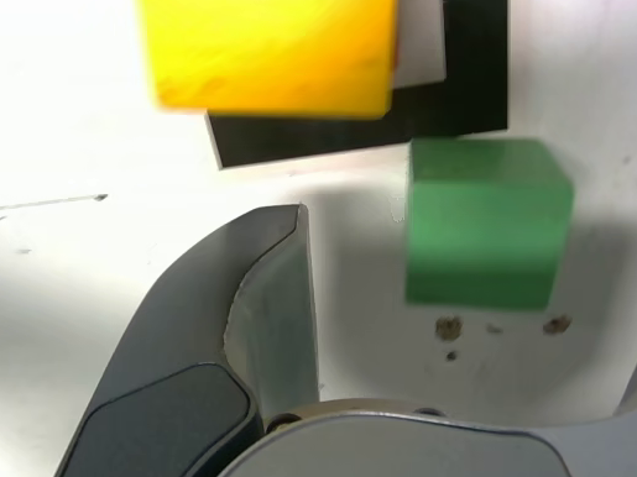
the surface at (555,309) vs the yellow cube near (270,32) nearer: yellow cube near (270,32)
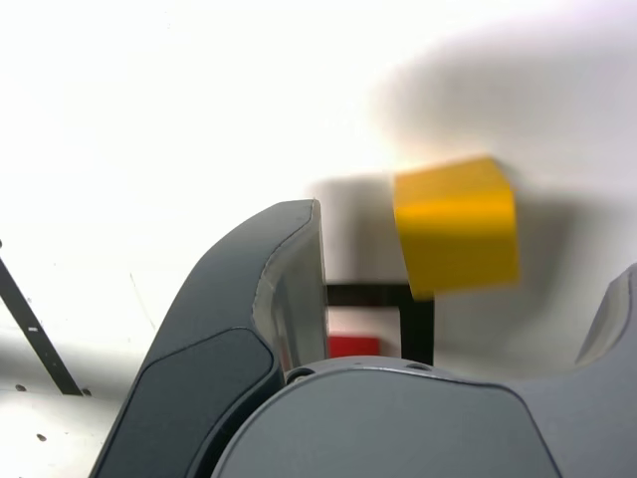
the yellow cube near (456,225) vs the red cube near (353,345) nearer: yellow cube
